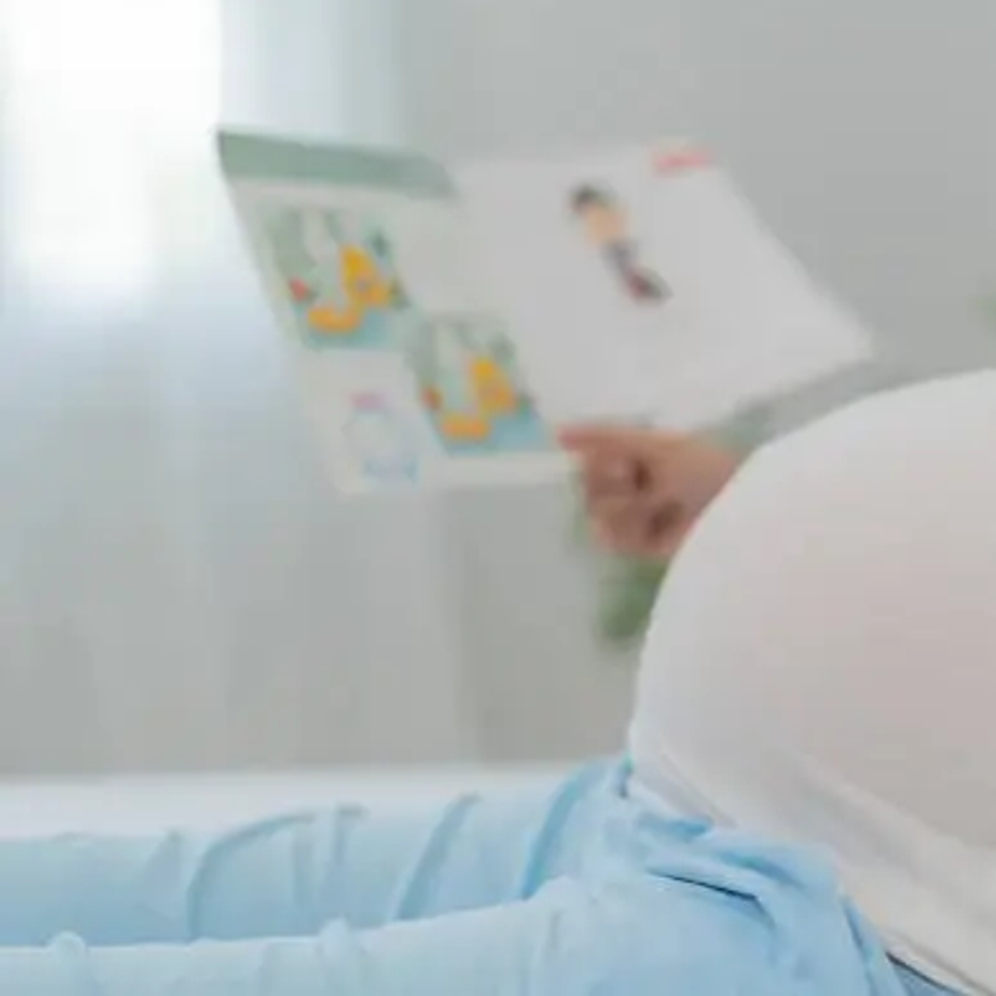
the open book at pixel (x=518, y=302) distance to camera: 185.4 centimeters
